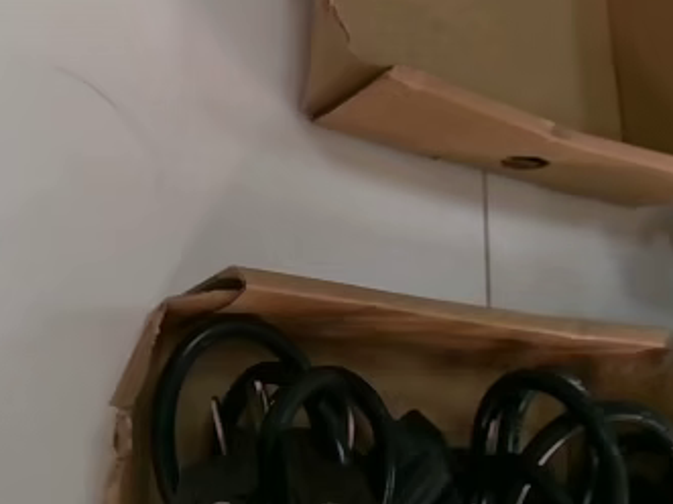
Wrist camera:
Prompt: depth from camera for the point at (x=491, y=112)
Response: 279 millimetres

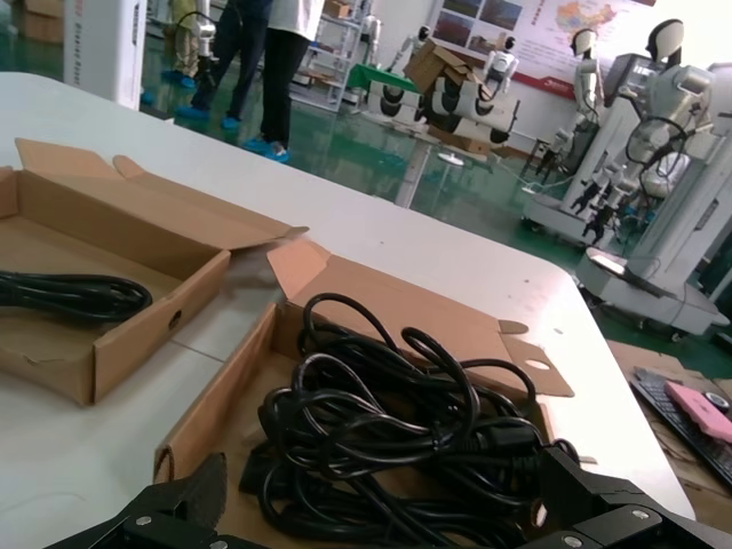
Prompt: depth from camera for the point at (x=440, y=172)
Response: 3609 millimetres

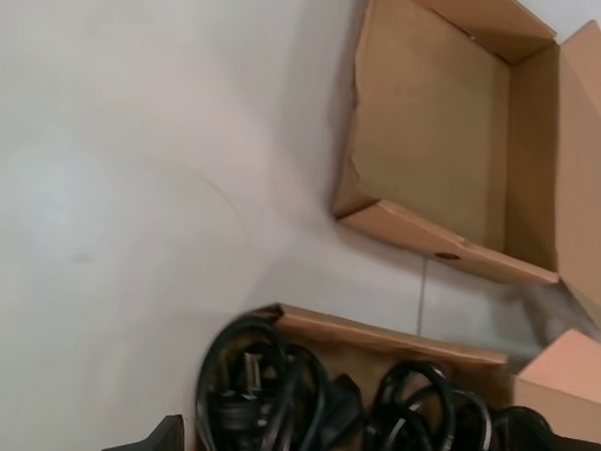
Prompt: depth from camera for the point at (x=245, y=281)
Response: 290 millimetres

